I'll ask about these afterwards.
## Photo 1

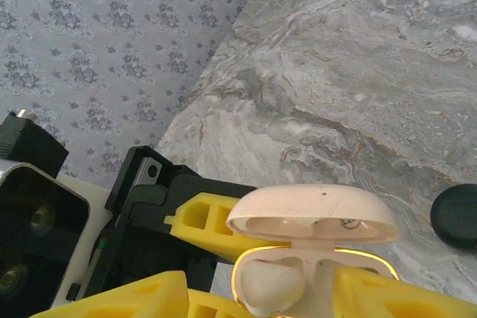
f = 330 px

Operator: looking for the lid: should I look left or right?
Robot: right
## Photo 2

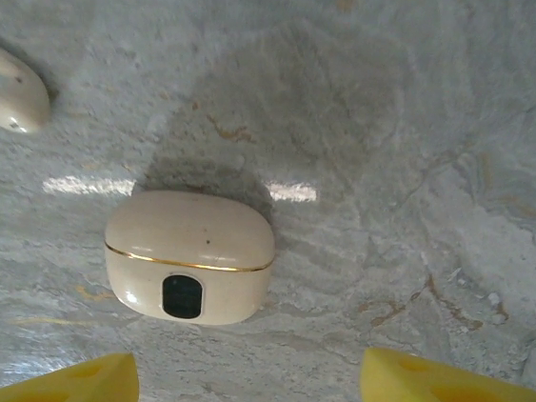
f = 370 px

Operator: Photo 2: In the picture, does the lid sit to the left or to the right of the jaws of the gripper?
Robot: left
